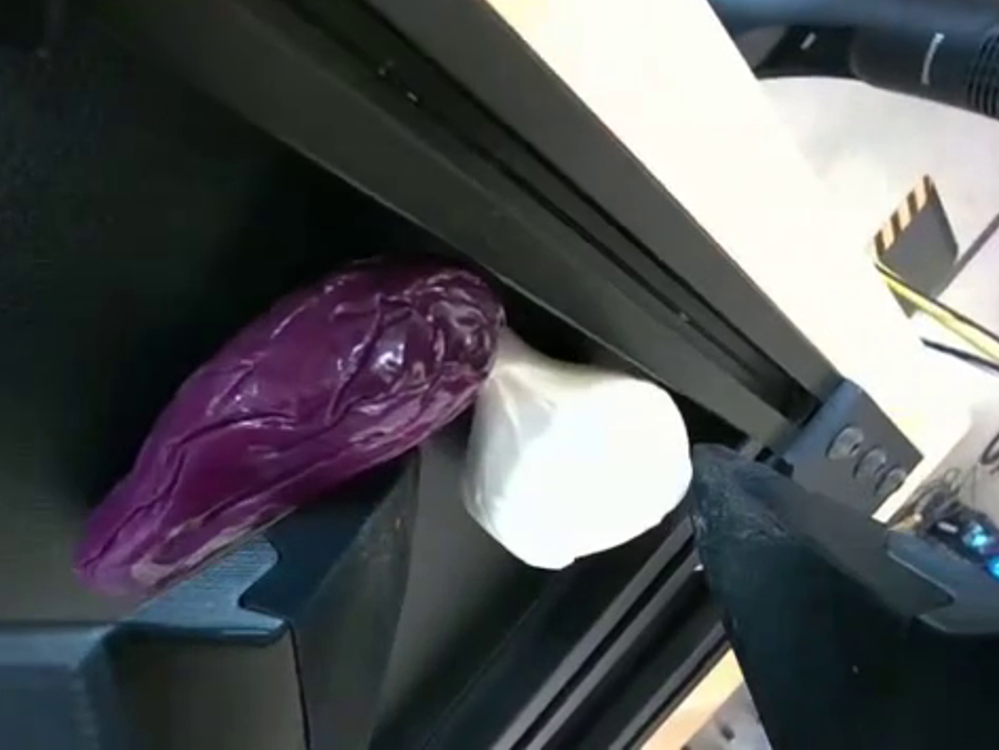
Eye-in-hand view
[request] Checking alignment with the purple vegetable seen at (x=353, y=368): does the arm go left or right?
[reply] Left, judging by the image.
